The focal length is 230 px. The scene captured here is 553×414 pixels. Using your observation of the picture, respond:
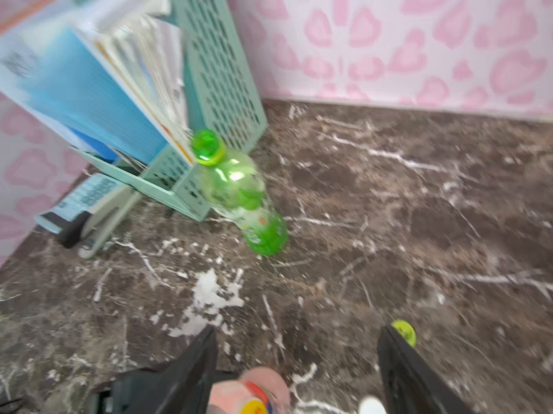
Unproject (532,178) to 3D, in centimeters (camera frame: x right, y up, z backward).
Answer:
(40.4, 4.2, -33.0)

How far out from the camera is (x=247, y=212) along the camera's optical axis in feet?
0.902

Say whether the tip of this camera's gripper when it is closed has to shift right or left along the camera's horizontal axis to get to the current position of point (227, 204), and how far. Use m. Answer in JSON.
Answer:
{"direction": "left", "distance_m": 0.060}

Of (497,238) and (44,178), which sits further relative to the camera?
(44,178)

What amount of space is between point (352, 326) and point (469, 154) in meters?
0.342

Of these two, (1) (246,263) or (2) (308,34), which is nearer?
(1) (246,263)

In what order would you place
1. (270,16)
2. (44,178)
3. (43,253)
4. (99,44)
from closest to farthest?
(99,44) → (270,16) → (43,253) → (44,178)

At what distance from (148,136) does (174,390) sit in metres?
0.455

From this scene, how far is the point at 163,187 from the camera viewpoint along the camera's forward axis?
466 mm

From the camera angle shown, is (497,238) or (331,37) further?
(331,37)

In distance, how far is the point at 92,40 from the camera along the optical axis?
0.298 meters

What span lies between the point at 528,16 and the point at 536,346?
0.430 meters

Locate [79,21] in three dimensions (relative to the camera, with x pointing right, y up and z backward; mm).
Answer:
(-236, 210, -303)

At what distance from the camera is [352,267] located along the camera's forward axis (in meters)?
0.343

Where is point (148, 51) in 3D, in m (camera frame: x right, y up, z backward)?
(-0.152, 0.174, -0.294)

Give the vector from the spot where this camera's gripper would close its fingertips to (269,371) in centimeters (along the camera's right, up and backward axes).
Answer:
(-1.7, -15.0, -21.0)

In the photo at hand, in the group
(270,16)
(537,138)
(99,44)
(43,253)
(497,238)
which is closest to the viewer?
(99,44)

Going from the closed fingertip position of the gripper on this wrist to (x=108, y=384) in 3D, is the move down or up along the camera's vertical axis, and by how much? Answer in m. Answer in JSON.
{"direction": "down", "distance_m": 0.079}

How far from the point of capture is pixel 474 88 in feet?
1.356

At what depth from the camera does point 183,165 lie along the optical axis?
1.601 feet

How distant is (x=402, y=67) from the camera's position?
0.441 meters

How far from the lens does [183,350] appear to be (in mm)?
355

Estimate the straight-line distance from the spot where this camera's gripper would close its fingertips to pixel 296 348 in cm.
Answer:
25.6

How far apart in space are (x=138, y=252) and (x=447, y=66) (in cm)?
66.6

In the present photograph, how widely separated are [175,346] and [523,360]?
0.452 m

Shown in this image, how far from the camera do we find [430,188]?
0.368 m

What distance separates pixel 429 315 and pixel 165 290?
40.6 centimetres
